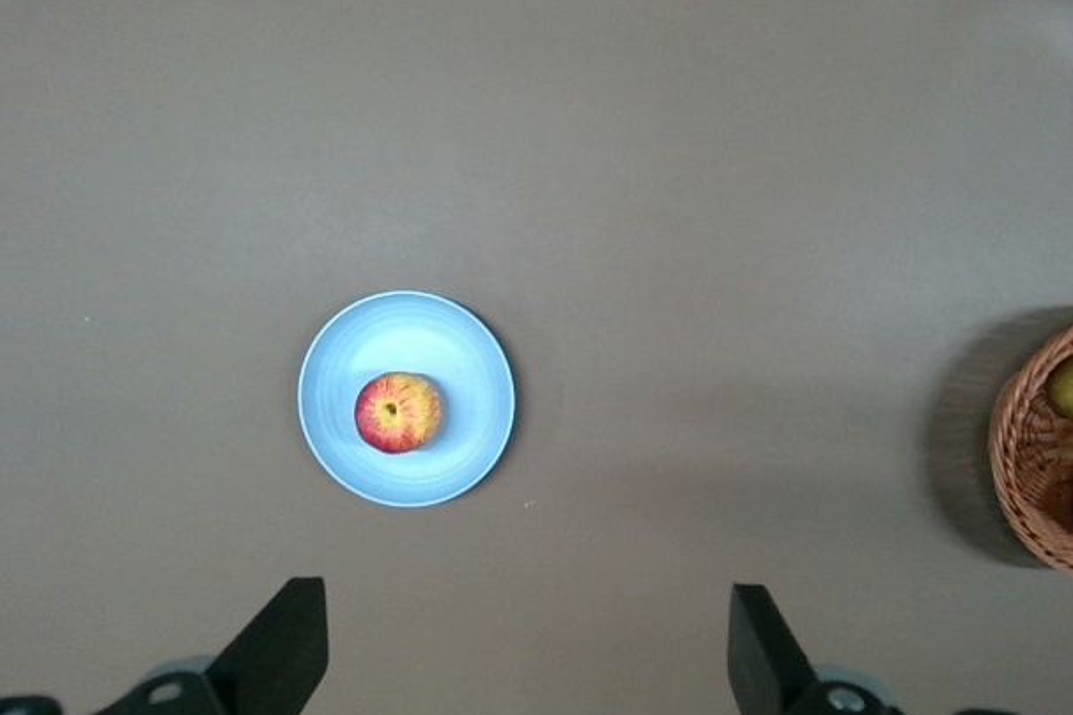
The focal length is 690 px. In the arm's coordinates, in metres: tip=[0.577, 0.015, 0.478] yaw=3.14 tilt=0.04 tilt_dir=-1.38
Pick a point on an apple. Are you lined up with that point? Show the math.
Apple: pixel (401, 413)
Where the gripper would land: (566, 406)
Offset right in the picture ~ -0.142 m
Offset up in the picture ~ 0.004 m
Picture right, in the arm's axes = (cos(yaw), sin(yaw)) = (cos(3.14), sin(3.14)) = (-1.000, 0.002)
Picture up, in the arm's axes = (-sin(yaw), cos(yaw)) = (-0.002, -1.000)
Move = offset right * picture right + offset up * picture up = -0.142 * (-1.000, 0.002) + 0.004 * (-0.002, -1.000) = (0.142, -0.004) m
New position = tip + move = (0.577, 0.015) + (0.142, -0.004) = (0.719, 0.011) m
Distance to move = sqrt(0.142**2 + (-0.004)**2) = 0.142 m
Lined up (within 0.02 m)? 0.142 >= 0.02, so no
